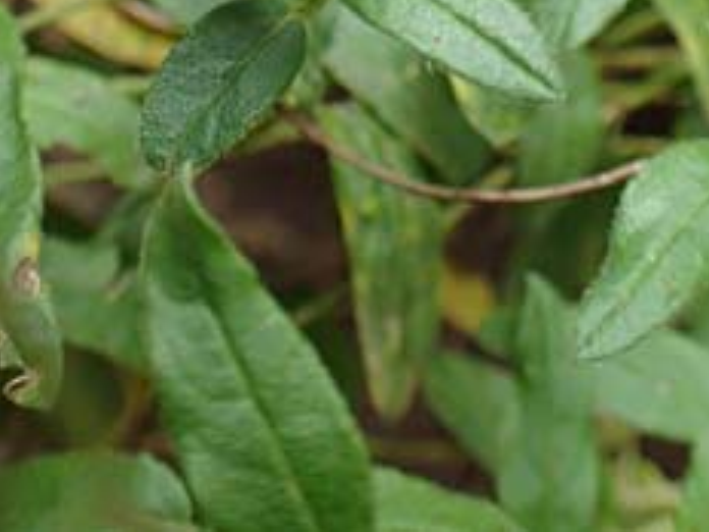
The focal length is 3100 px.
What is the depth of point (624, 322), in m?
0.17
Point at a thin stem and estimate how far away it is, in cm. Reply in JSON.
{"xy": [462, 191], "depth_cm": 19.7}
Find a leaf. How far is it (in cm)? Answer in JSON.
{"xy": [380, 255], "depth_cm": 20.3}
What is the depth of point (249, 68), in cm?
17.3
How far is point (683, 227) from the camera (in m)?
0.18
